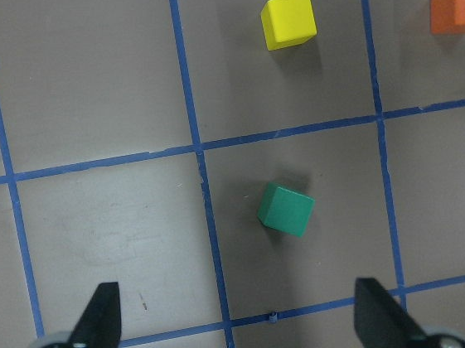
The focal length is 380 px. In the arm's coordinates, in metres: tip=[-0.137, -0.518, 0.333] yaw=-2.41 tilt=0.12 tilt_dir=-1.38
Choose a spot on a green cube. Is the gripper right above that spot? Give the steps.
Green cube: at (286, 209)
Going straight down, the gripper lands at: (201, 192)
Error right in the image: about 0.097 m
Error up in the image: about -0.016 m
Image right, in the arm's axes = (cos(yaw), sin(yaw)) = (cos(-2.41), sin(-2.41)) = (-0.744, -0.668)
Image up, in the arm's axes = (-sin(yaw), cos(yaw)) = (0.668, -0.744)
Move = error right * image right + error up * image up = 0.097 * (-0.744, -0.668) + (-0.016) * (0.668, -0.744) = (-0.083, -0.053) m
New position = tip + move = (-0.137, -0.518) + (-0.083, -0.053) = (-0.220, -0.571) m
Length of the move = sqrt((-0.083)^2 + (-0.053)^2) = 0.098 m
Lined up (within 0.02 m)? 0.098 >= 0.02, so no
